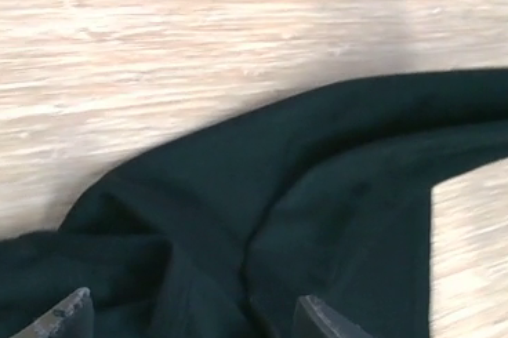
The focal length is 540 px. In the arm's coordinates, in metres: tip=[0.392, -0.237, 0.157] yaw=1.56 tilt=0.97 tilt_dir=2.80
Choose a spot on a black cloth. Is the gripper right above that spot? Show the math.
Black cloth: pixel (294, 197)
Going straight down, the gripper lands at: (96, 278)
Offset right in the picture ≈ 0.121 m
Offset up in the picture ≈ 0.042 m
Picture right, in the arm's axes = (cos(yaw), sin(yaw)) = (cos(1.56), sin(1.56)) = (0.011, 1.000)
Picture up, in the arm's axes = (-sin(yaw), cos(yaw)) = (-1.000, 0.011)
Move = offset right × picture right + offset up × picture up = 0.121 × (0.011, 1.000) + 0.042 × (-1.000, 0.011) = (-0.041, 0.121) m
New position = tip + move = (0.392, -0.237) + (-0.041, 0.121) = (0.351, -0.116) m
Distance to move = √((-0.041)² + 0.121²) = 0.128 m
Lined up (within 0.02 m)? 0.128 ≥ 0.02, so no
